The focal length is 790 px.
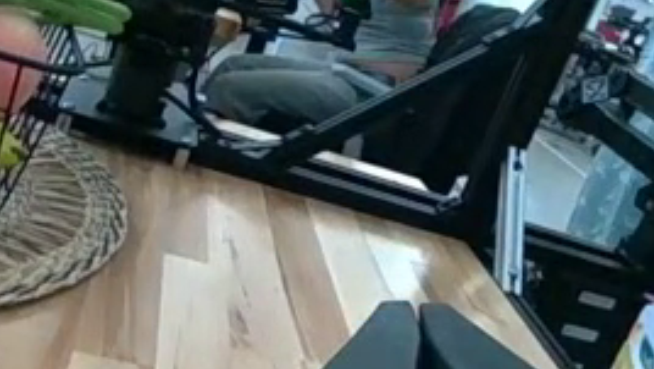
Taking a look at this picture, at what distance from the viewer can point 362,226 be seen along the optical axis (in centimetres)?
75.5

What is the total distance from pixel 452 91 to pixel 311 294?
0.306m

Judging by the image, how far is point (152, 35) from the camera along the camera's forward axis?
0.705 meters

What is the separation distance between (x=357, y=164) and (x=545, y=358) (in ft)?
1.002

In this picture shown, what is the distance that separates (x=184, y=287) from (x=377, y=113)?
0.318m

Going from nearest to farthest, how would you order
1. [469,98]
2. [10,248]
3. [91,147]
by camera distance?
[10,248] → [91,147] → [469,98]

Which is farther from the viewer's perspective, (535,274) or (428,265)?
(535,274)

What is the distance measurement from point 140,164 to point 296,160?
158mm

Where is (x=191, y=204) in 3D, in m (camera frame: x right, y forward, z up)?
(-0.110, 0.651, -0.016)

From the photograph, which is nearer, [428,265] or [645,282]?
[428,265]

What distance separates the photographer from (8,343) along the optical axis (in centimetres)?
39.7

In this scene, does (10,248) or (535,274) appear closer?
(10,248)

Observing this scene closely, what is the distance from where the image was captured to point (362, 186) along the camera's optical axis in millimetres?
825

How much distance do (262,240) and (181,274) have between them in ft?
0.369

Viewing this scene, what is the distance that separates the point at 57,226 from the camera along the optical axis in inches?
20.67

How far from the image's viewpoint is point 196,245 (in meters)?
0.581

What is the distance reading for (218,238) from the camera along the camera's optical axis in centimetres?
60.9

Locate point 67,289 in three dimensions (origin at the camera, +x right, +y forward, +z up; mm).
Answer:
(-150, 462, -61)

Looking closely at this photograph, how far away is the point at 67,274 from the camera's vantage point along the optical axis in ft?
1.549

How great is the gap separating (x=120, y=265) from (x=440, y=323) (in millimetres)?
444

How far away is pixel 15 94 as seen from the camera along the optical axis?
1.444 ft

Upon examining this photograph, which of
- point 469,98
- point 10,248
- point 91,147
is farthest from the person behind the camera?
point 469,98

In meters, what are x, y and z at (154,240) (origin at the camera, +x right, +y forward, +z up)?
(-0.122, 0.566, -0.040)
